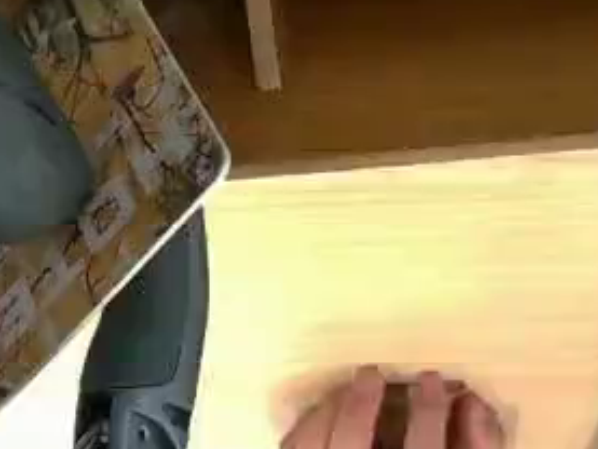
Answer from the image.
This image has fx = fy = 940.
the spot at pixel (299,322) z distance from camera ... 46.2 centimeters
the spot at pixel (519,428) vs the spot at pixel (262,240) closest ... the spot at pixel (262,240)
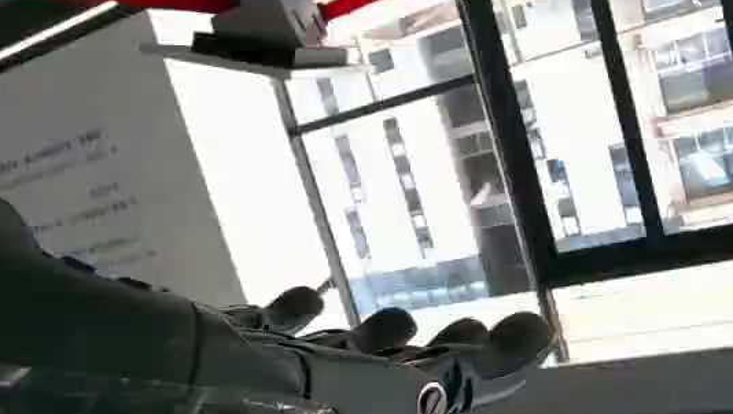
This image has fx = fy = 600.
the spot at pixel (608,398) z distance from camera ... 336.8 centimeters
